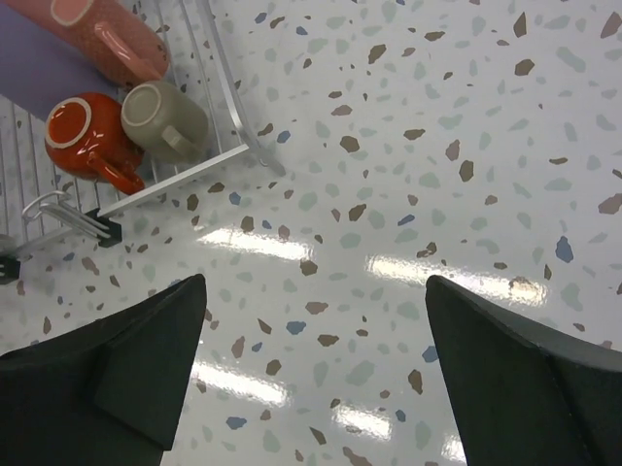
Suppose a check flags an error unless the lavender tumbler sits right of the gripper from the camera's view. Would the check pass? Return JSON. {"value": "no"}
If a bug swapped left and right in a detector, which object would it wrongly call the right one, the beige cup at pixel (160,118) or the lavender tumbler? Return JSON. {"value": "the lavender tumbler"}
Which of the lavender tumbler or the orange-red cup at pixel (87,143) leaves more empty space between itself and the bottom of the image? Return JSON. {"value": "the lavender tumbler"}
